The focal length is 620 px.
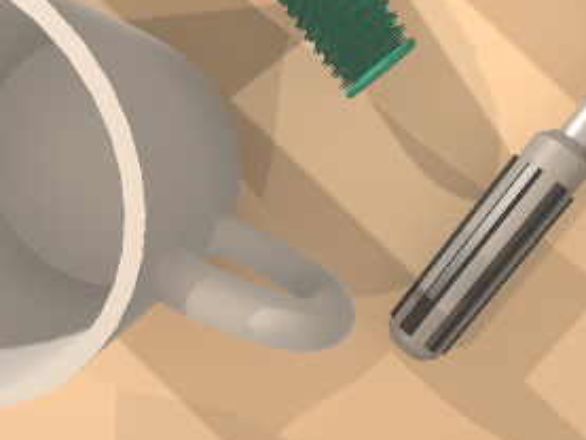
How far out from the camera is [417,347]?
155 millimetres

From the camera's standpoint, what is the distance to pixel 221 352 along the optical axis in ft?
0.58

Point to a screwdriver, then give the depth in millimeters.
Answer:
(563,151), 146 millimeters

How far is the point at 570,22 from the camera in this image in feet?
0.52

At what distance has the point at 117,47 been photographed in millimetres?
105

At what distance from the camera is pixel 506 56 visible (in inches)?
6.34

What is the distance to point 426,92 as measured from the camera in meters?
0.16

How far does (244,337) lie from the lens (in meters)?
0.10
